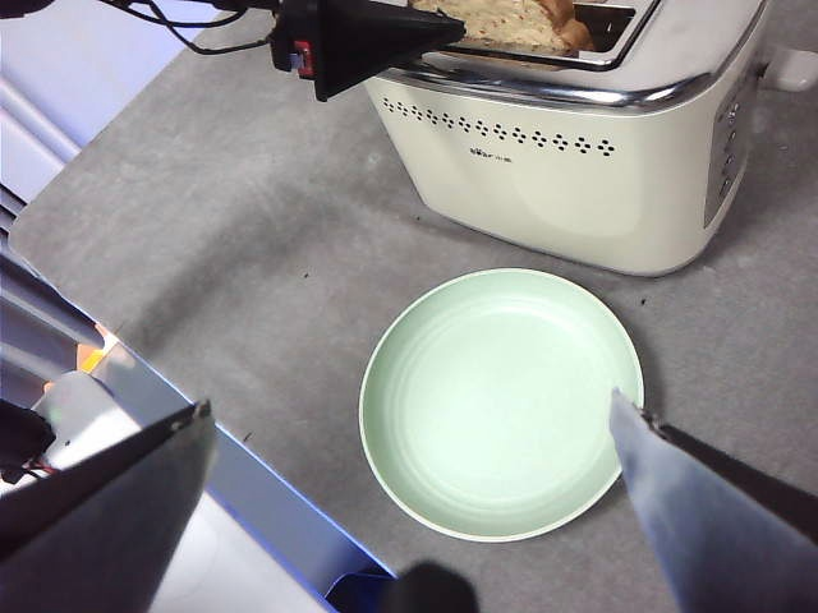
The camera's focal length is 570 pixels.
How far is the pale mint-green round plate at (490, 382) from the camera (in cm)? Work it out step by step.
Physical size ≈ 19.8 cm
Edges: (455, 535), (541, 273)
Size in the image = √((541 − 455)² + (535 − 273)²) = 276 px
Distance from the camera = focal length × physical size / size in the image = 570 × 19.8 / 276 = 40.9 cm
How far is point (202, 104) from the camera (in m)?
0.769
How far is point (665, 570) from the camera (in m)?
0.112
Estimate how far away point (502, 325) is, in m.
0.448
